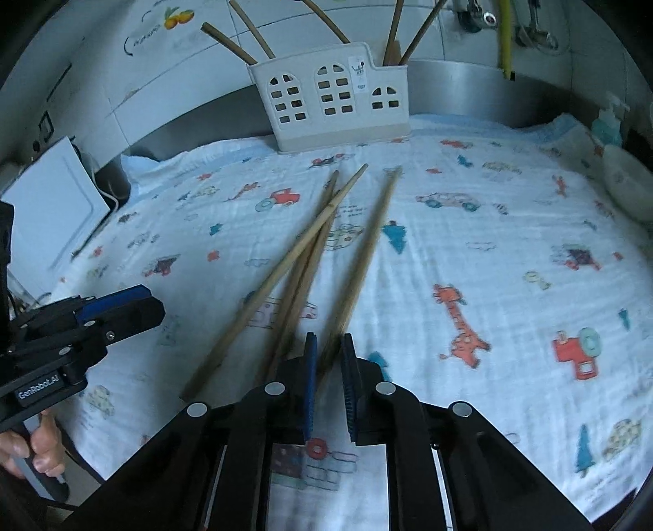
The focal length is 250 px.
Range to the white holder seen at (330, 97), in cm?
Approx. 25.4 cm.

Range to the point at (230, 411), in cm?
Approx. 7.1 cm.

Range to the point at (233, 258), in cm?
Approx. 19.8 cm.

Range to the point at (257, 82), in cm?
Approx. 23.8 cm.

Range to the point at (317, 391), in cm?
Approx. 11.8 cm.

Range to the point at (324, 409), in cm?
Approx. 11.1 cm.

